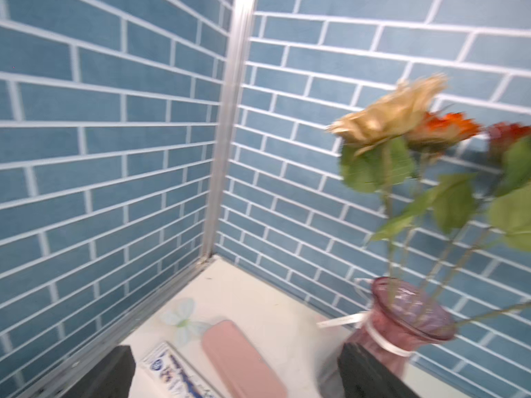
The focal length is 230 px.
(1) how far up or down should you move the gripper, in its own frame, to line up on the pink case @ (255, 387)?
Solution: Down by 0.323 m
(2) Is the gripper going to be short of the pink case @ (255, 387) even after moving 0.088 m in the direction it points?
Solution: Yes
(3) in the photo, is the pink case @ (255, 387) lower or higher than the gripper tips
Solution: Lower
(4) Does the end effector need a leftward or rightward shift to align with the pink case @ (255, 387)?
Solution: Right
